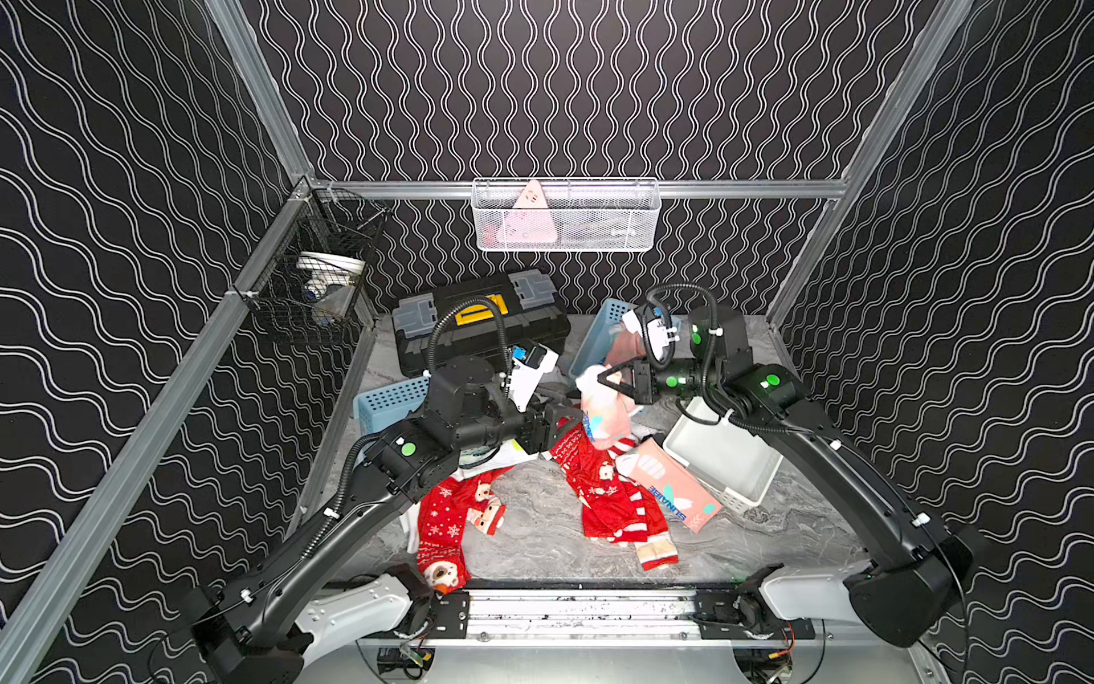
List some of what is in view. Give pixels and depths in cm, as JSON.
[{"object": "pink sock by white basket", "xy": [667, 476], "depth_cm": 86.6}, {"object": "pink triangle card", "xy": [530, 221], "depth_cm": 88.2}]
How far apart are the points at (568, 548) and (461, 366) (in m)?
0.510
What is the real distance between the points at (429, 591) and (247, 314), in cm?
55.2
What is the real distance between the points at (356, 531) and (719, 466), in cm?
73.2
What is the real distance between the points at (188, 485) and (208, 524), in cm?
8.3
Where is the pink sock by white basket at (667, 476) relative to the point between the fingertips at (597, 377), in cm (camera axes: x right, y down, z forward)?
16.1, 20.7, 17.4
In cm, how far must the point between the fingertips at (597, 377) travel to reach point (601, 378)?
1.1
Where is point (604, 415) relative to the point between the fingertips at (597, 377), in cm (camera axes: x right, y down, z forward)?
1.5, 6.5, 2.8
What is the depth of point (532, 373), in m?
0.561
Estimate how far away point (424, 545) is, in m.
0.807
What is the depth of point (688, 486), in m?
0.859
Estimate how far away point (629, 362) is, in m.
0.636
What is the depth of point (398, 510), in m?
0.463
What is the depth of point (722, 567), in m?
0.816
